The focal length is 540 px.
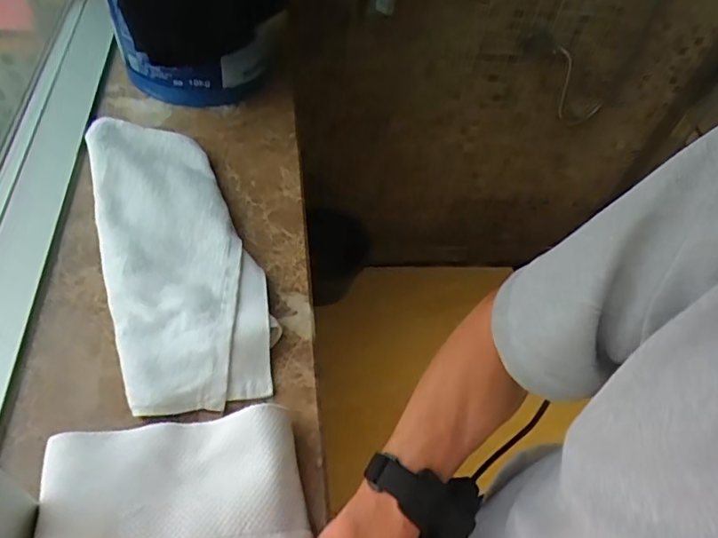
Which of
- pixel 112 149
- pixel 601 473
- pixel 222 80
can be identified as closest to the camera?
pixel 601 473

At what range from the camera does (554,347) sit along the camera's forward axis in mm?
332

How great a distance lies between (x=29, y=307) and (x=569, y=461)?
50.2 cm

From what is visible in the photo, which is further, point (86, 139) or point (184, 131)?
point (184, 131)

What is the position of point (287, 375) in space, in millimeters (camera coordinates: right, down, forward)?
(-71, 105, 534)

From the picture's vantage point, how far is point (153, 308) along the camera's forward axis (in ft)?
1.746

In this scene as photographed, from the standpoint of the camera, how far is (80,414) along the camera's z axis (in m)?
0.487

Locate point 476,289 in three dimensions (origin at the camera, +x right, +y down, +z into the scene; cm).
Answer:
(32.3, 5.7, 148.3)

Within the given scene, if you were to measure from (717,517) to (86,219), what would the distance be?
23.29 inches

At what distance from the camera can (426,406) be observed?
16.08 inches

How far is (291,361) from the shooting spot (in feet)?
1.781

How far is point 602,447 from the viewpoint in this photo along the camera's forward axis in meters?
0.268

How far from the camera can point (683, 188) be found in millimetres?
247

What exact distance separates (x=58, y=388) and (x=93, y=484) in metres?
0.126

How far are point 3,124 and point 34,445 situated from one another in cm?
42.5

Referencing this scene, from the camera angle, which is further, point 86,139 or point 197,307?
point 86,139

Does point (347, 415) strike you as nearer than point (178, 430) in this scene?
No

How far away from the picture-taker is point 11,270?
546 mm

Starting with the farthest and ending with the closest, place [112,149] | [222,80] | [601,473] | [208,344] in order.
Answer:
[222,80]
[112,149]
[208,344]
[601,473]

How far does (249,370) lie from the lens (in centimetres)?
51.8

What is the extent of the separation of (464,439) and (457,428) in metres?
0.011

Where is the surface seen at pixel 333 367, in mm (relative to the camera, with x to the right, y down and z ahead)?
(-66, 256, 1406)
